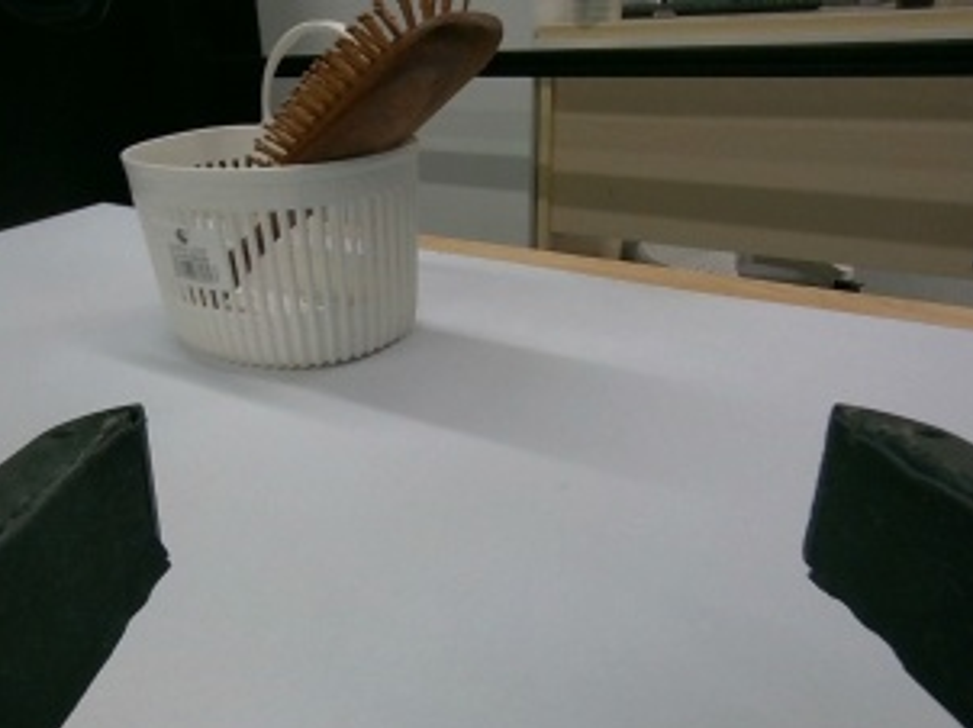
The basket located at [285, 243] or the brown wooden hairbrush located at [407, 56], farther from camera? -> the basket
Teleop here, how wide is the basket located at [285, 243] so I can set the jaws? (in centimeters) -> 13.5 cm
